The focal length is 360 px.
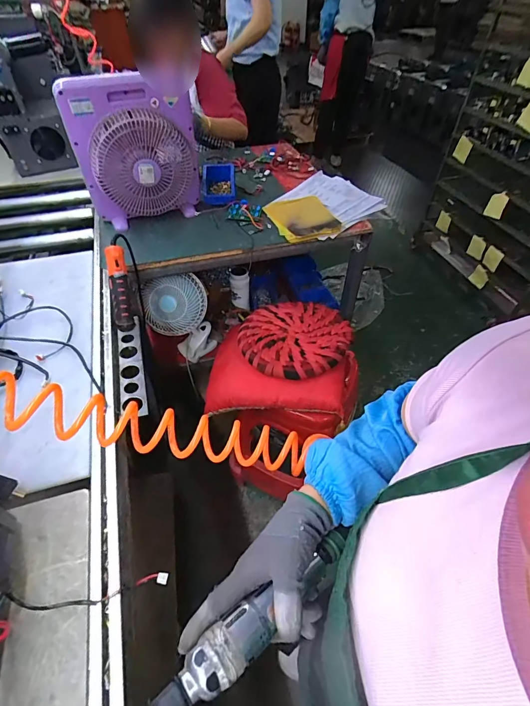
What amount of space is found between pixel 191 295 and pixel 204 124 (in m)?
0.769

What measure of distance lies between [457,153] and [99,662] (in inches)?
87.57

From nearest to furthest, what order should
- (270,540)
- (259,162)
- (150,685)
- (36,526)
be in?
(270,540)
(36,526)
(150,685)
(259,162)

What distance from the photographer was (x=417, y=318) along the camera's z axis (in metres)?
1.871

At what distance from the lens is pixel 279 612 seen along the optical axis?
0.305m

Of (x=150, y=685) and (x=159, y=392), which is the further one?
(x=159, y=392)

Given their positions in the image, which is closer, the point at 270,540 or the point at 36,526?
the point at 270,540

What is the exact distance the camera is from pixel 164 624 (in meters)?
0.964

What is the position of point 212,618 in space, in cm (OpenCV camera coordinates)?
(-4.7, 23.9, 32.4)

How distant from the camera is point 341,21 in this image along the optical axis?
2108 millimetres

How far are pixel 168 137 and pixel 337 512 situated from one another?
3.082 feet

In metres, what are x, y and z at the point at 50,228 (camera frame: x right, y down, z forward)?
(-0.725, -0.421, 1.221)

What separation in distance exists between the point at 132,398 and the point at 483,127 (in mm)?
1988

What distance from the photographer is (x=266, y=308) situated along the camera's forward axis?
1072 mm

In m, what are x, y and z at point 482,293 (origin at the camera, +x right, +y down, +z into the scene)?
(1.134, -0.308, 1.879)

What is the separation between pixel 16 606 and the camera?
471mm

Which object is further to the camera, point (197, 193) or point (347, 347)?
point (197, 193)

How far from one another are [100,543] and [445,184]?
212.3 cm

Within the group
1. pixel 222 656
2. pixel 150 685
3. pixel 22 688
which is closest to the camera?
pixel 222 656

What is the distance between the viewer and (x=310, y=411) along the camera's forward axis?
0.909 m

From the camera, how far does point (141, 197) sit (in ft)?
3.235

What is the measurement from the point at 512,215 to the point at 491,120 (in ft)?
1.619

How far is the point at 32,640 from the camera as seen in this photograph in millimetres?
455
